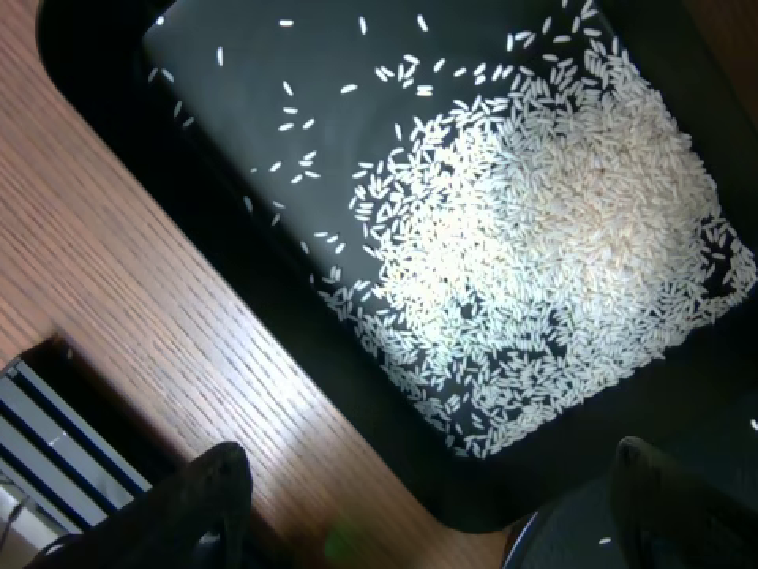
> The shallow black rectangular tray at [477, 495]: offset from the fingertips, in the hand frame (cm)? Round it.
right 2 cm; down 13 cm; forward 11 cm
